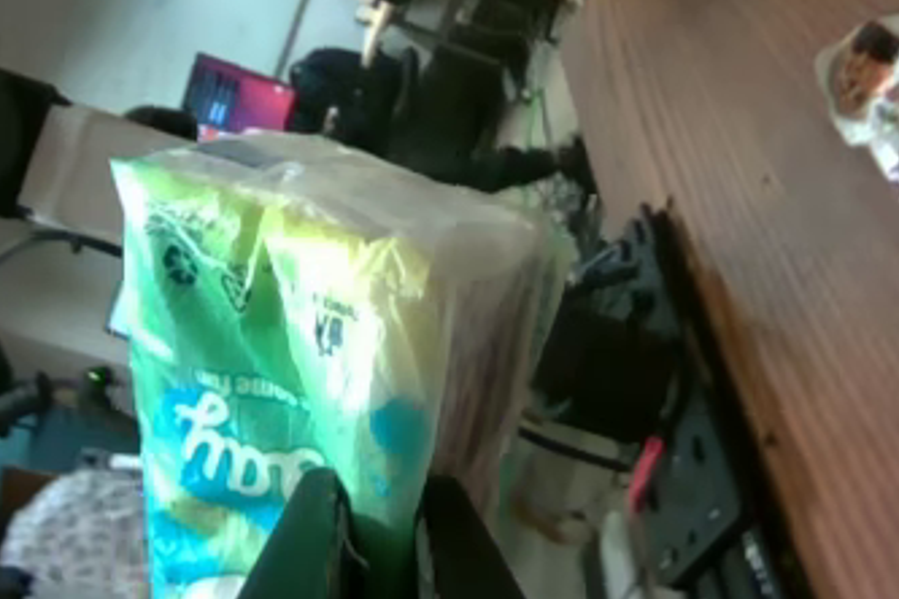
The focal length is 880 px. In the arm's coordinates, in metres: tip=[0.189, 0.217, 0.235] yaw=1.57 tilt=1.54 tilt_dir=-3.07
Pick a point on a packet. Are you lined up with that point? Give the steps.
Packet: at (276, 368)
Going straight down, the gripper lands: right of the image
Error right in the image ≈ 0.005 m, ignoring height (the point only appears left of the landing spot because of the viewpoint)
Error up in the image ≈ 0.010 m
Image right, in the arm's axes = (cos(yaw), sin(yaw)) = (cos(1.57), sin(1.57)) = (0.001, 1.000)
Image up, in the arm's axes = (-sin(yaw), cos(yaw)) = (-1.000, 0.001)
Move = error right × image right + error up × image up = 0.005 × (0.001, 1.000) + 0.010 × (-1.000, 0.001) = (-0.010, 0.005) m
New position = tip + move = (0.189, 0.217) + (-0.010, 0.005) = (0.179, 0.222) m
Length of the move = √((-0.010)² + 0.005²) = 0.011 m
Lined up (within 0.02 m)? 0.011 < 0.02, so yes
